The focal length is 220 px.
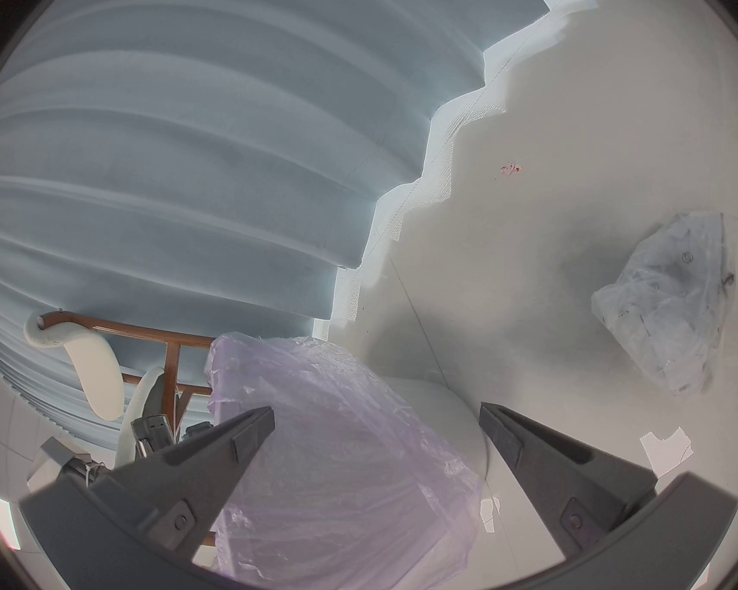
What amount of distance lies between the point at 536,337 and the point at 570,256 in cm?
8.4

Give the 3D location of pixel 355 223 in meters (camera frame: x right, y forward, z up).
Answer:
(-0.029, 0.449, 0.147)

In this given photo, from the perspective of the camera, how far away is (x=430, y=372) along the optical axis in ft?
0.951

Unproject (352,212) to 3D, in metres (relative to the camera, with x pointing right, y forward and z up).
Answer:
(-0.034, 0.442, 0.168)

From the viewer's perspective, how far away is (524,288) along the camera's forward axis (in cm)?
20.1

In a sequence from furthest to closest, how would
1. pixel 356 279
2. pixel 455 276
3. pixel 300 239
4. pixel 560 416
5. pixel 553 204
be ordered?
pixel 356 279
pixel 300 239
pixel 455 276
pixel 553 204
pixel 560 416

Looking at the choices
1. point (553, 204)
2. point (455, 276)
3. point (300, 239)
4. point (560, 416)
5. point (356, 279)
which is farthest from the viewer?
point (356, 279)

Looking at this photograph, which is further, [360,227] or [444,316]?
[360,227]

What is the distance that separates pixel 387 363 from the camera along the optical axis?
37.4 cm

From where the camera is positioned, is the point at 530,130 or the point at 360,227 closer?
the point at 530,130

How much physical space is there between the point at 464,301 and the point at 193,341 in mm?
535

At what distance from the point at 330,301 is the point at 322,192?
26.8cm

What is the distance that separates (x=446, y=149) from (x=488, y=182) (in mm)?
139

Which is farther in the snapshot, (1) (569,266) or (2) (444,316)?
(2) (444,316)

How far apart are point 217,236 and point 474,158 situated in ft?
1.677

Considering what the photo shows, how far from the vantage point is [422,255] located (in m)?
0.359

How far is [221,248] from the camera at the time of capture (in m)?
0.432

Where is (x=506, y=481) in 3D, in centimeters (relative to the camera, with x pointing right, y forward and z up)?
(13.3, 15.1, -18.1)

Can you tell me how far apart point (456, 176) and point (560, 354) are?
289mm

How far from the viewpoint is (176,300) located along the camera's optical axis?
45.5 centimetres

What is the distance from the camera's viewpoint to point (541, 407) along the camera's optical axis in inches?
6.16

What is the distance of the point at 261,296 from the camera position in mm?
499

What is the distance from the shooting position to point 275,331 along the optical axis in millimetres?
565
